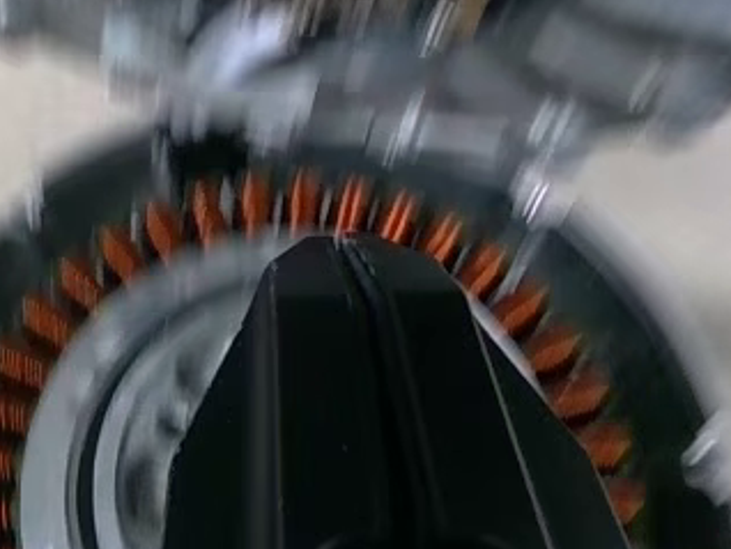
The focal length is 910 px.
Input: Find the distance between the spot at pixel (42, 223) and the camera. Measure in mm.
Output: It's roughly 115mm from the lens.
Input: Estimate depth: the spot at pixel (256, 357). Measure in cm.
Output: Approximately 7.6cm.
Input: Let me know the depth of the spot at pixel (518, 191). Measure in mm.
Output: That's 119mm.
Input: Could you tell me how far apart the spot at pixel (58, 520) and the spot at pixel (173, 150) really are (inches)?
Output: Straight line: 1.9in.
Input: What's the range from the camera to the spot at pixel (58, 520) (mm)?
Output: It's about 104mm away.
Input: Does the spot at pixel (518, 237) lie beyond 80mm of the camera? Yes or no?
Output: yes
